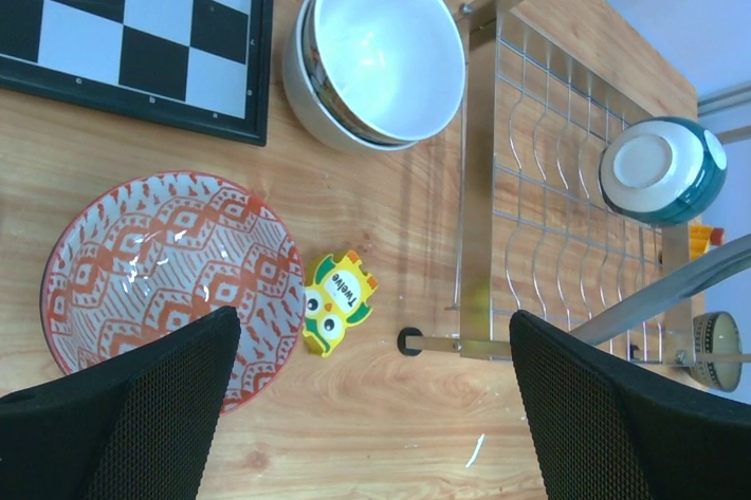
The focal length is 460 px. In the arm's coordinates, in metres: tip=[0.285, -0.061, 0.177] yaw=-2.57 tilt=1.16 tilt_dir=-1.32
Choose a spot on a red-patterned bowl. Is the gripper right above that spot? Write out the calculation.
Red-patterned bowl: at (177, 248)
Going straight down, the gripper lands at: (216, 324)
Error right in the picture: about -0.033 m
Error up in the picture: about 0.039 m
Picture right, in the arm's axes = (cos(yaw), sin(yaw)) = (cos(-2.57), sin(-2.57)) = (-0.841, -0.541)
Picture up, in the arm's axes = (-sin(yaw), cos(yaw)) = (0.541, -0.841)
Move = error right * picture right + error up * picture up = -0.033 * (-0.841, -0.541) + 0.039 * (0.541, -0.841) = (0.049, -0.015) m
Goal = tip + move = (0.285, -0.061) + (0.049, -0.015) = (0.334, -0.076) m
Distance to move = sqrt(0.049^2 + (-0.015)^2) = 0.051 m
Lined up (within 0.02 m)? 0.051 >= 0.02, so no
